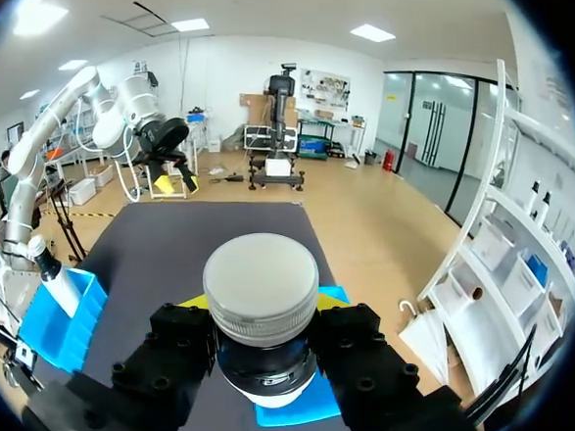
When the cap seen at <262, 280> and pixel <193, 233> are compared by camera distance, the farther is pixel <193, 233>.
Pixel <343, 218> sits 2.21 meters from the camera.
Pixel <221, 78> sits 3.28 meters from the camera.
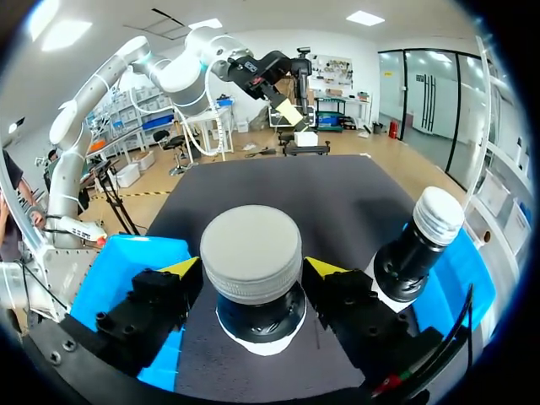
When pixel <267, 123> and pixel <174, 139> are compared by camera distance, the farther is pixel <267, 123>.
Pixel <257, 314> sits 0.09 meters from the camera.
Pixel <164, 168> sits 2.54 meters from the camera.
